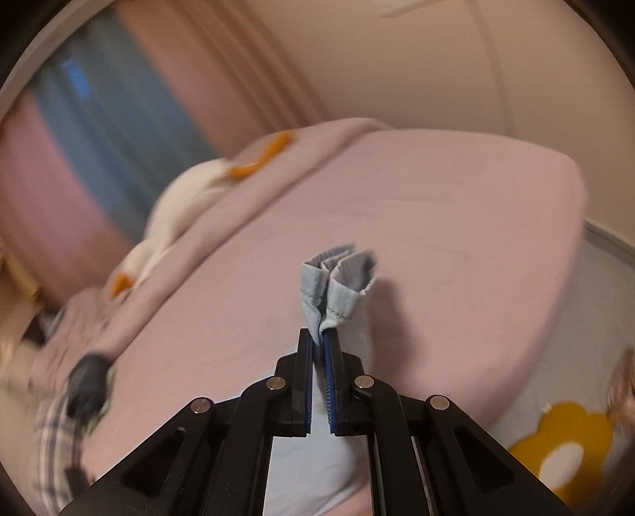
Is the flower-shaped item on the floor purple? No, it is mustard yellow with a white center.
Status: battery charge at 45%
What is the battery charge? 45%
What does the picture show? A black two-jawed gripper holds a piece of light blue fabric over a bed in a room with curtains.
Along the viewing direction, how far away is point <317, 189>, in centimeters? Approximately 55.8cm.
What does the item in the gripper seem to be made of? It seems to be made of woven cloth.
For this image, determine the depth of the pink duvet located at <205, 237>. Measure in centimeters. The pink duvet located at <205, 237> sits about 63.9cm away.
